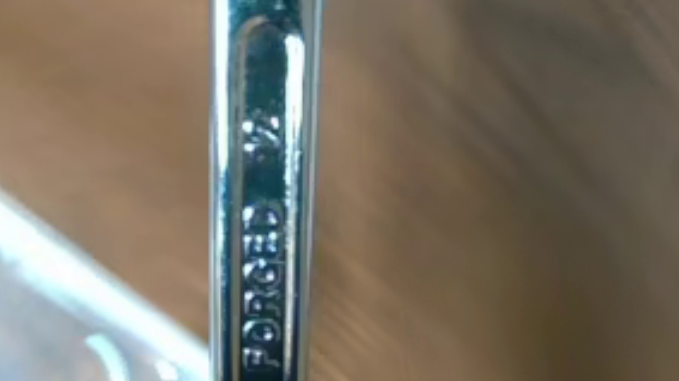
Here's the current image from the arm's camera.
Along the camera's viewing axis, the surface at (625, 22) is 38cm out.
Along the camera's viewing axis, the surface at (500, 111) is 35cm out.
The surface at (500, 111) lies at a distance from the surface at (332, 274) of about 10cm.
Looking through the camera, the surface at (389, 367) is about 33cm away.
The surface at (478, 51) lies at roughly 35cm from the camera.
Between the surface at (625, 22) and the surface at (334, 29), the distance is 14cm.
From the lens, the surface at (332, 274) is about 32cm away.
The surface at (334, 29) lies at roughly 33cm from the camera.
